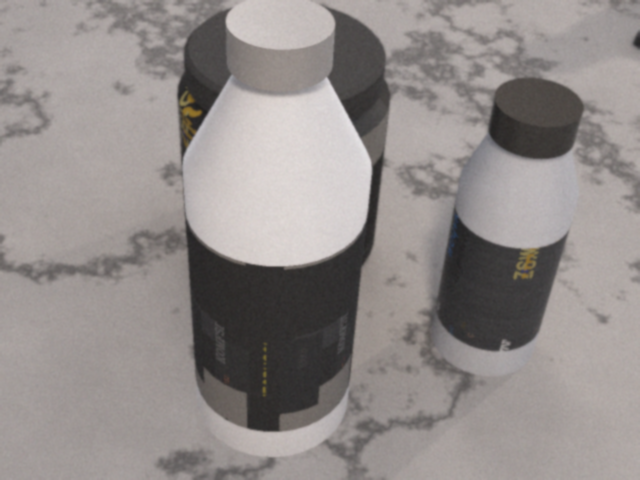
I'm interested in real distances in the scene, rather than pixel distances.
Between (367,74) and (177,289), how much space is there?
127 mm

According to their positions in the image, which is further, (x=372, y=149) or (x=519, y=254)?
(x=372, y=149)

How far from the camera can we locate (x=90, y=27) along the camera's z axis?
1.868 feet

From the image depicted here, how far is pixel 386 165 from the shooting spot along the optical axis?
1.577ft

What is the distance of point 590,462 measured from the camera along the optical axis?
35.0cm

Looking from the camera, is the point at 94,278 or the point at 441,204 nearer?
the point at 94,278

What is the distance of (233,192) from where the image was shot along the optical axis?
0.888ft

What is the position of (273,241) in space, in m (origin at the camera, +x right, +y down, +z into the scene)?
(-0.014, 0.000, 0.275)

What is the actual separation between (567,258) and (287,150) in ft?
0.695

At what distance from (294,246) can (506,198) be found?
8.7 cm

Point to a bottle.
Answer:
[275,235]

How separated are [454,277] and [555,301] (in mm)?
76

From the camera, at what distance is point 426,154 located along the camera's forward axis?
489 mm

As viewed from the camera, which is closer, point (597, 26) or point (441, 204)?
point (441, 204)

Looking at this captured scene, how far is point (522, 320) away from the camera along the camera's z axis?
359 mm

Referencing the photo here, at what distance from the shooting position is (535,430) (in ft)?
1.182

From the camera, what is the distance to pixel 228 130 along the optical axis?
0.882ft

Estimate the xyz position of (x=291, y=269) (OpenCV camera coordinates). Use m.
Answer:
(-0.009, 0.009, 0.283)
